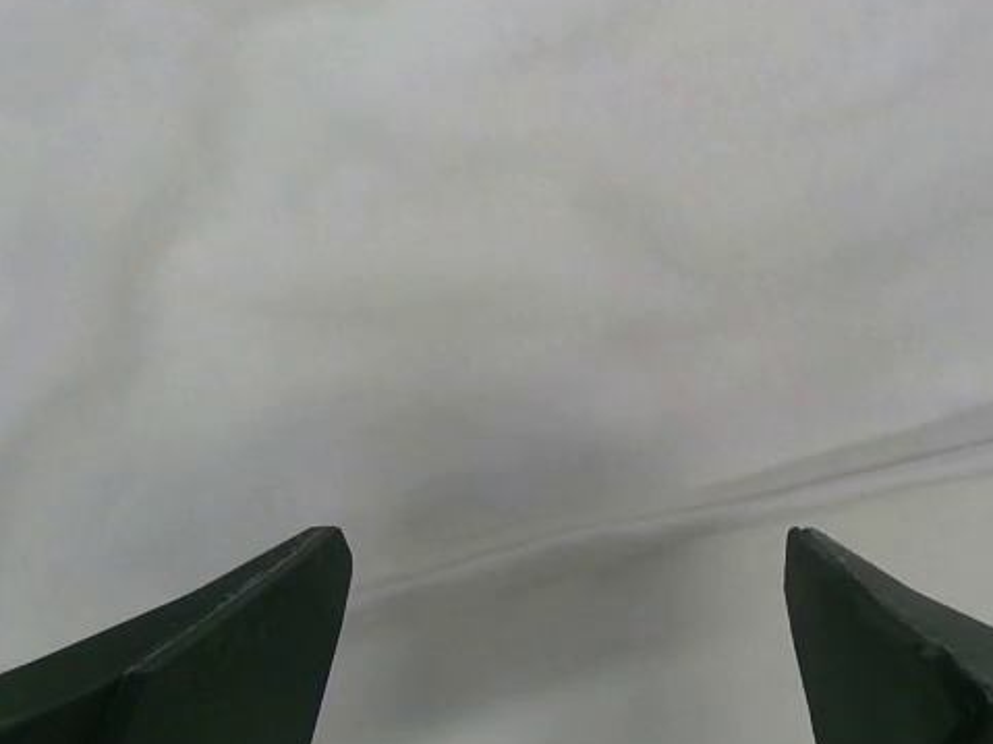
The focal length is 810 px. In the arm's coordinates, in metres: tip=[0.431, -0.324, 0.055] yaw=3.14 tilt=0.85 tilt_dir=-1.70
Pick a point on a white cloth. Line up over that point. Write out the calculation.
White cloth: at (486, 239)
Spot straight below the gripper: (548, 519)
Gap right in the picture: about -0.014 m
Gap up in the picture: about 0.063 m
Picture right, in the arm's axes = (cos(yaw), sin(yaw)) = (cos(3.14), sin(3.14)) = (-1.000, 0.002)
Picture up, in the arm's axes = (-sin(yaw), cos(yaw)) = (-0.002, -1.000)
Move = gap right * picture right + gap up * picture up = -0.014 * (-1.000, 0.002) + 0.063 * (-0.002, -1.000) = (0.014, -0.063) m
Goal = tip + move = (0.431, -0.324) + (0.014, -0.063) = (0.445, -0.387) m
Distance to move = sqrt(0.014^2 + (-0.063)^2) = 0.065 m
Lined up before the move (within 0.02 m)? 0.065 >= 0.02, so no
